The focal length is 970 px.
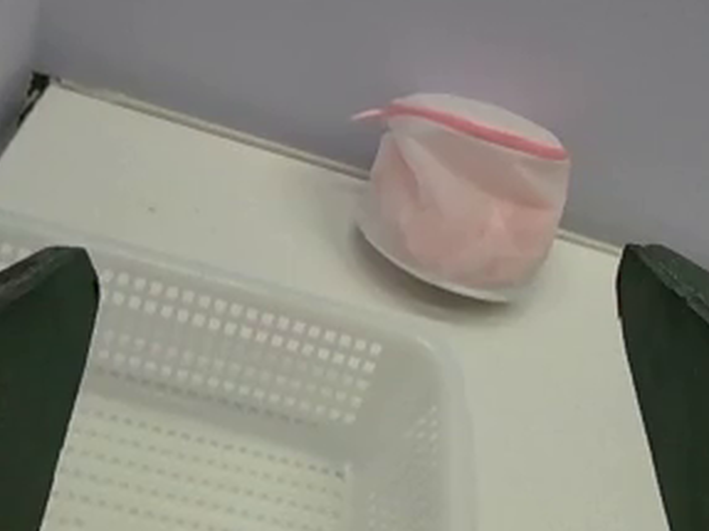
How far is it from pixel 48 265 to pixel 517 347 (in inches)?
27.53

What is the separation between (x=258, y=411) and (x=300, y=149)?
0.334 metres

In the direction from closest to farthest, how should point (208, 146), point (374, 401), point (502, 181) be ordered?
1. point (374, 401)
2. point (502, 181)
3. point (208, 146)

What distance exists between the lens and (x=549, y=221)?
80.8 cm

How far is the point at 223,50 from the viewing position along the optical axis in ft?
2.840

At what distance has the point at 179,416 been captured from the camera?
0.651m

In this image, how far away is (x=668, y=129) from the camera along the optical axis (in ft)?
2.884

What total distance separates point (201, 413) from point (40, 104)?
0.351m

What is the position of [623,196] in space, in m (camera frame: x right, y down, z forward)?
(0.263, -0.068, 0.933)

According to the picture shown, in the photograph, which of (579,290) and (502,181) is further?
(579,290)

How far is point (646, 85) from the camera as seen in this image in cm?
84.9

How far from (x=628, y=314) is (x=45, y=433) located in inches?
3.32

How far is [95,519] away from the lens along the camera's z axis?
0.584m

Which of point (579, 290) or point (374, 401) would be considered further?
point (579, 290)

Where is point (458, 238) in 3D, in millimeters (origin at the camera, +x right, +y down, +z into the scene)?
(83, -23, 773)

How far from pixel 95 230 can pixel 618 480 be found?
0.439 meters

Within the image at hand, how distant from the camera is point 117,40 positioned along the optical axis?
0.870 metres

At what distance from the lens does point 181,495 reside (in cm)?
61.3

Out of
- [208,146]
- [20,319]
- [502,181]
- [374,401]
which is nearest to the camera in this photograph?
[20,319]

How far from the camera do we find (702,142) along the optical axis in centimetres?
88.4

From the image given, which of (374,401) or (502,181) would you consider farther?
(502,181)

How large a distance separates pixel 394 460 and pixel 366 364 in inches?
2.45

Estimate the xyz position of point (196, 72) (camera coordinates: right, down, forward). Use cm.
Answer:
(-14.6, -17.9, 88.4)
